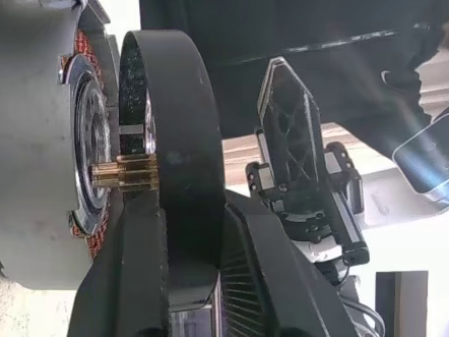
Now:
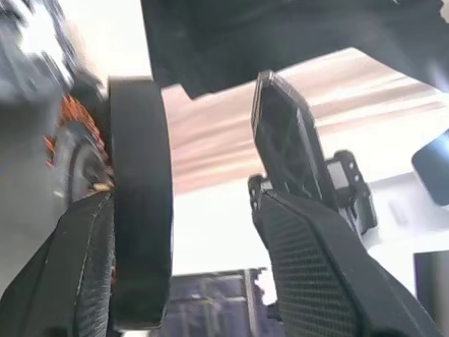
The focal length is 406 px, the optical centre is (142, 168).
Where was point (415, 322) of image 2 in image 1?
on the gripper
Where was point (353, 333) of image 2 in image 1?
on the gripper
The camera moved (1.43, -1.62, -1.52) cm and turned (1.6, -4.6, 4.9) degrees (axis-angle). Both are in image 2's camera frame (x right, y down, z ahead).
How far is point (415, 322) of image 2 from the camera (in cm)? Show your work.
Same point in image 1: it moves with the camera, so can't triangulate
Depth: about 5.9 cm
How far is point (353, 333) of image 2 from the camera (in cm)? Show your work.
Same point in image 1: it moves with the camera, so can't triangulate
Depth: about 6.0 cm
